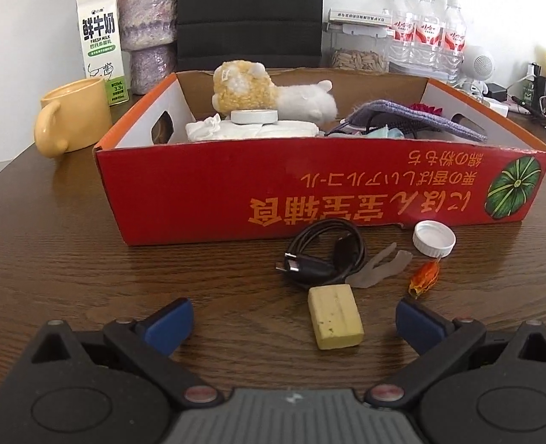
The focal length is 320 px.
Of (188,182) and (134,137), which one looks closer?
(188,182)

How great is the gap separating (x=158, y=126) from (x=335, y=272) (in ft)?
0.630

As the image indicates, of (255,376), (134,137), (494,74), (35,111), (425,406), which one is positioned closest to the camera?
(425,406)

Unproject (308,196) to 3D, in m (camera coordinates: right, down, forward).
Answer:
(0.021, -0.015, 0.183)

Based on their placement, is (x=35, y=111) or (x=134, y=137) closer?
(x=134, y=137)

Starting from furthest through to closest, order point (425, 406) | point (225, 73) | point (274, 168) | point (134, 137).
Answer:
point (225, 73) > point (134, 137) > point (274, 168) > point (425, 406)

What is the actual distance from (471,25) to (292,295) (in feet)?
2.389

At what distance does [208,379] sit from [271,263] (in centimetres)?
8.0

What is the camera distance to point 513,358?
0.059 m

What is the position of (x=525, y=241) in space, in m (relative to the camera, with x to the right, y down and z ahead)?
(0.203, 0.016, 0.198)

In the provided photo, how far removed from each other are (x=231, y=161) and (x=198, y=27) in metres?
0.444

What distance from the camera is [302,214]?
19.1cm

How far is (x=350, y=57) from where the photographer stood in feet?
1.596

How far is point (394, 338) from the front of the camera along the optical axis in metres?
0.143

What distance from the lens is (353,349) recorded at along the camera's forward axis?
14.0 cm

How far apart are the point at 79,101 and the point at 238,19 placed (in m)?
0.303

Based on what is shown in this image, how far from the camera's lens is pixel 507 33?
49.9cm

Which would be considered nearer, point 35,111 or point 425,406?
point 425,406

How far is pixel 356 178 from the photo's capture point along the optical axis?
17.7 cm

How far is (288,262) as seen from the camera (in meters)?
0.165

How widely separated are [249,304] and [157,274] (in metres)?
0.061

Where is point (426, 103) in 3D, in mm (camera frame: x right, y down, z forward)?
(196, -154, 356)

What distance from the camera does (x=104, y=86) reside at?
34.5 centimetres
